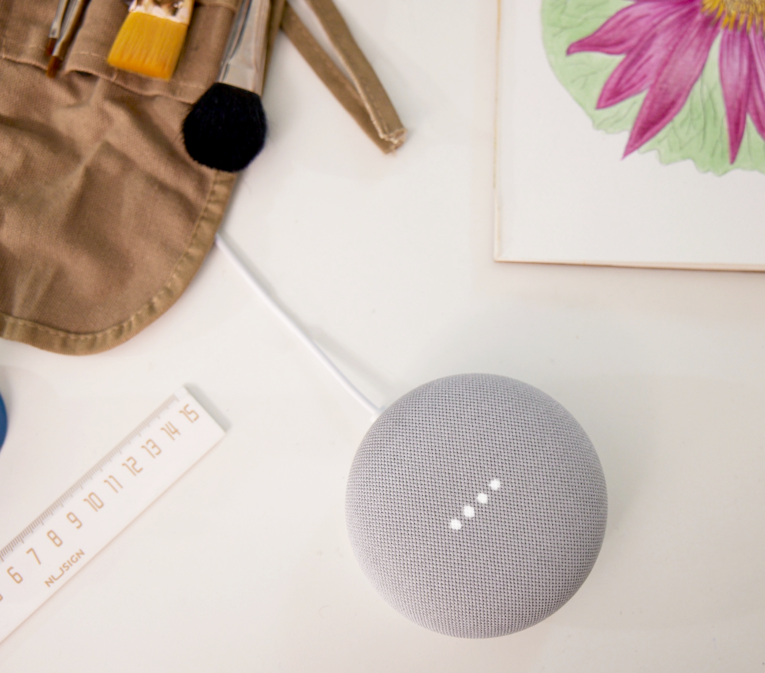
the brush bristles located at <147, 45>_width (inches) = 1.1
width of the speaker mesh fabric (inches) = 3.4
the speaker mesh fabric depth (from camera) (inches) = 8.7
